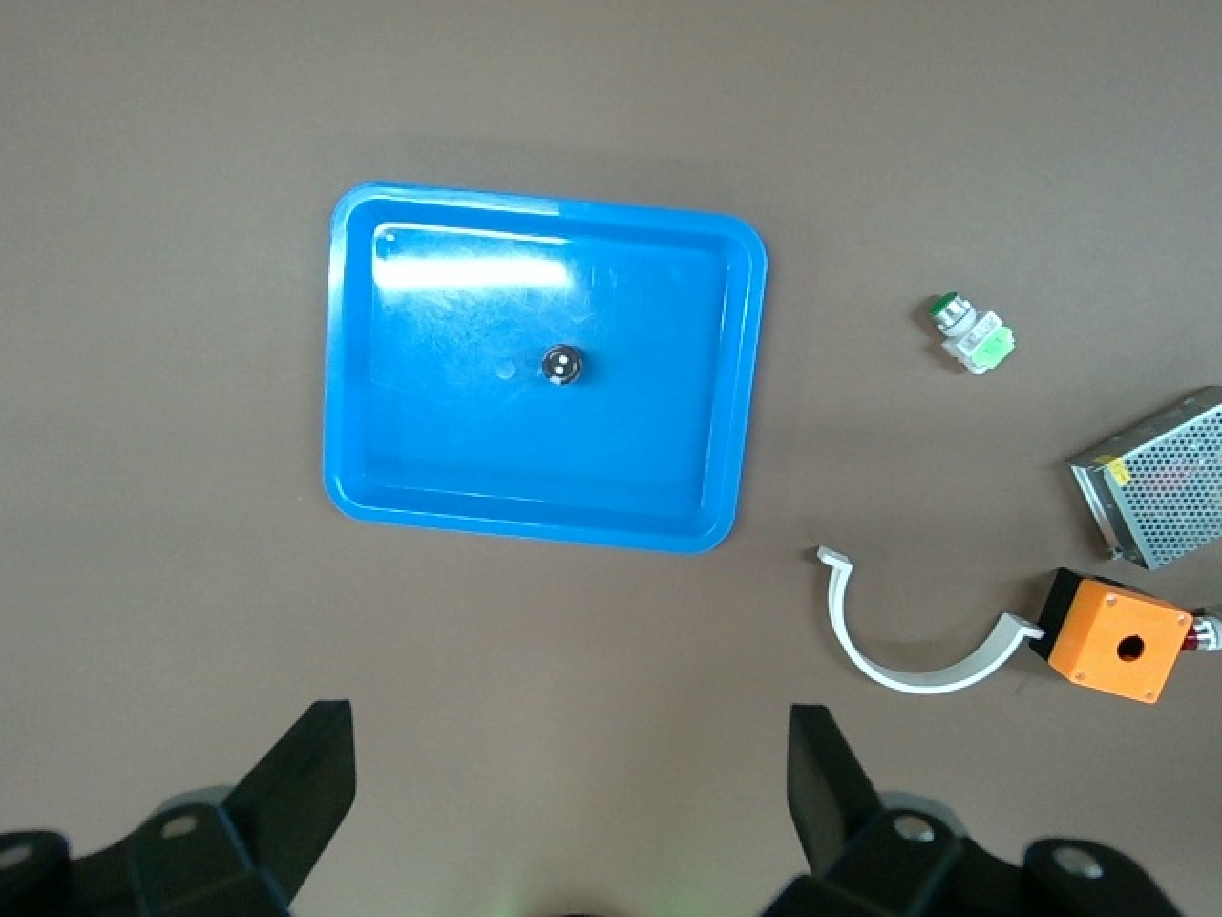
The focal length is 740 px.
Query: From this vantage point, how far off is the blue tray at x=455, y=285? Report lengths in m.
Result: Measured from the camera, the blue tray at x=455, y=285 is 0.591 m away.
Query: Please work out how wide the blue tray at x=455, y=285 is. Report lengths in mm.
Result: The real-world width of the blue tray at x=455, y=285 is close to 330 mm.
